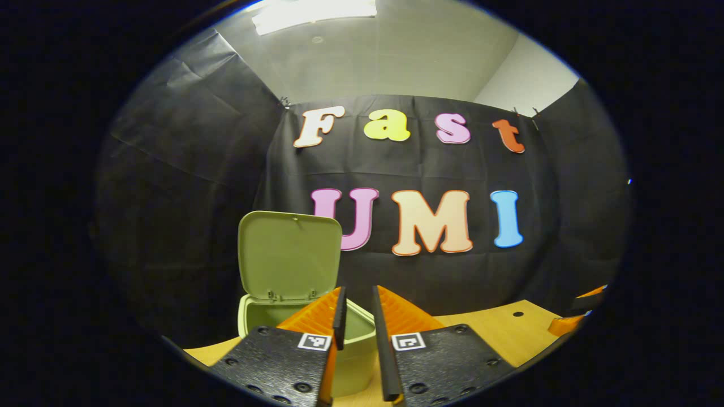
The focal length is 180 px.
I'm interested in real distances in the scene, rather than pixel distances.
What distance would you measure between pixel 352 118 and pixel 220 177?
0.71m

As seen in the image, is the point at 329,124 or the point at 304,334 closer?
the point at 304,334

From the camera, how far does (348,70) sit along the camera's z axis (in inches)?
50.38

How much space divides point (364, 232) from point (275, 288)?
47.3cm

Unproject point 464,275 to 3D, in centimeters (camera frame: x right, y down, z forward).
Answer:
(42.5, 33.3, 60.5)

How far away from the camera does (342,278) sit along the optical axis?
0.70 m

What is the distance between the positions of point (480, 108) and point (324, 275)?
1164mm

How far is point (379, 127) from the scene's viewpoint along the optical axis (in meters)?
0.80

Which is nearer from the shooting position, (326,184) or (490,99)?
(326,184)

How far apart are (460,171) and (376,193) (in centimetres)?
39.2

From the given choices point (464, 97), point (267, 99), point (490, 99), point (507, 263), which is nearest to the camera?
point (507, 263)

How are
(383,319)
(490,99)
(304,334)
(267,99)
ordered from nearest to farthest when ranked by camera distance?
(304,334) < (383,319) < (267,99) < (490,99)

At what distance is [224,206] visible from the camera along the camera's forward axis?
0.59 m

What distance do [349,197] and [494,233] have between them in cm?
65.8

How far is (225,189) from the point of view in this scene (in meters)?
0.59

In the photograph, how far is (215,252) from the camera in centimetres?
52.4

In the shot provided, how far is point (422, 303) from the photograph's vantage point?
0.62 meters

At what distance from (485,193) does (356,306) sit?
0.70m

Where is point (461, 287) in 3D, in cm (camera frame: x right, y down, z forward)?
(42.2, 39.7, 60.2)

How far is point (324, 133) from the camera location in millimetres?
845

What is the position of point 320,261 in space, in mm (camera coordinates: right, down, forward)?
(-84, 130, 342)

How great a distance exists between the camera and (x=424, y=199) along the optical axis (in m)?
0.69
